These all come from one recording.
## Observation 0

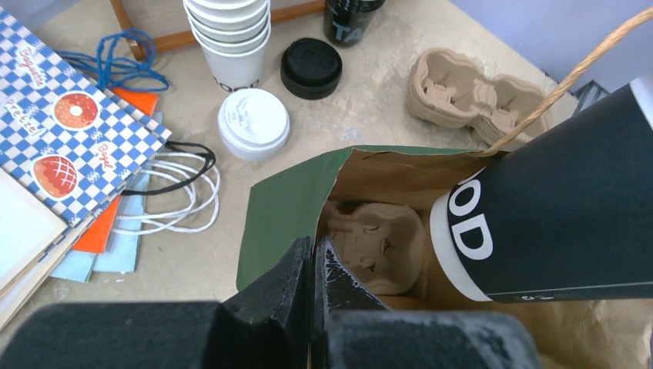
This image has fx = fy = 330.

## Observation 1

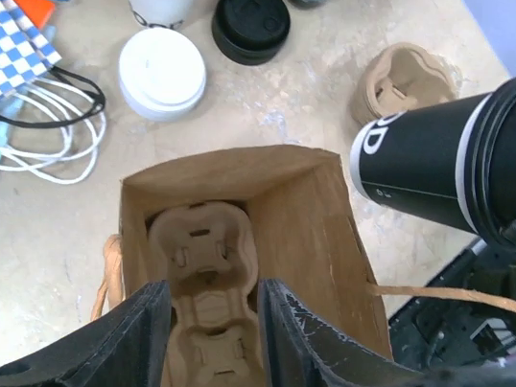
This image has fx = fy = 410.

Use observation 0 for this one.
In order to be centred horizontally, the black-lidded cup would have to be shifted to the left.
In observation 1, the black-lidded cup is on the right.
